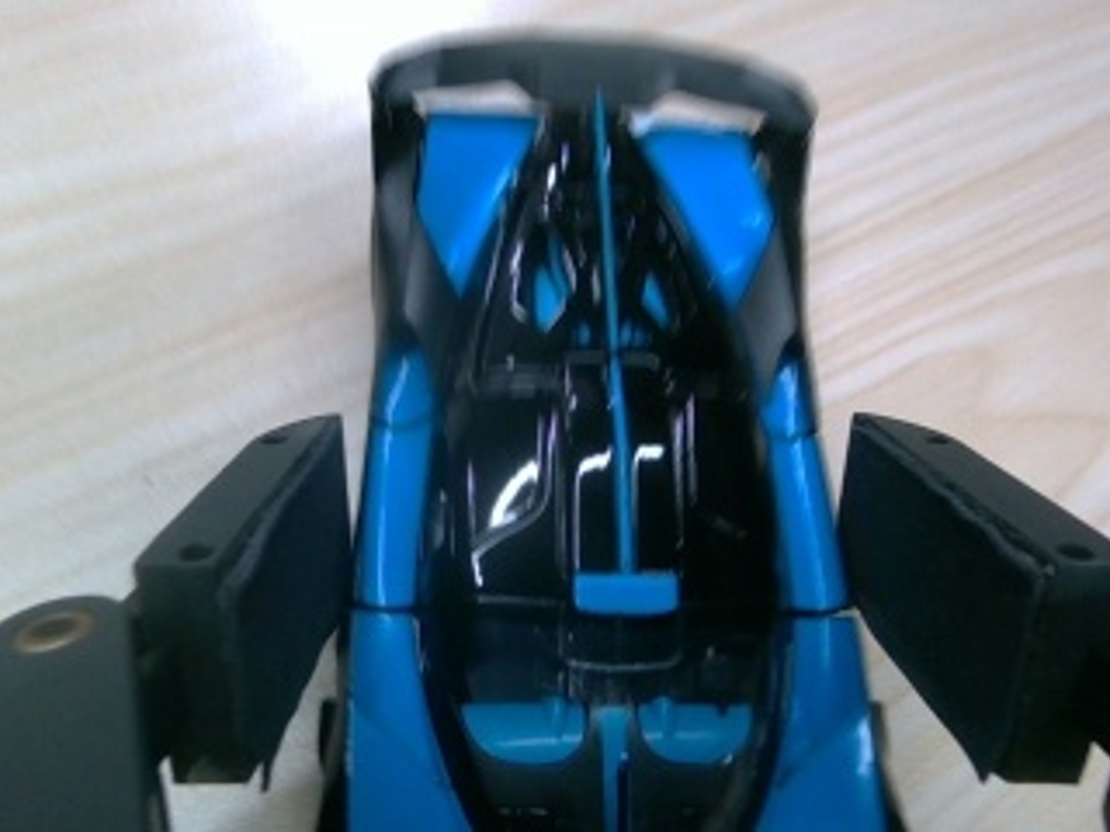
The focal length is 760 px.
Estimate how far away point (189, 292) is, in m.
0.133
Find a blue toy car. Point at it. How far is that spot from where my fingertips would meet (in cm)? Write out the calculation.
Where the fingertips would meet: pixel (585, 466), depth ≈ 11.4 cm
Blue toy car: pixel (605, 684), depth ≈ 8.0 cm
Forward = object depth − fingertip depth = 8.0 − 11.4 = -3.4 cm
Right of the fingertips ≈ -0.1 cm
Down from the fingertips ≈ 2.1 cm
Distance = √(forward² + right² + down²) = √((-3.4)² + (-0.1)² + 2.1²) = 4.0 cm
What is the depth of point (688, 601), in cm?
8.3
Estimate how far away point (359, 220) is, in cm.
14.3
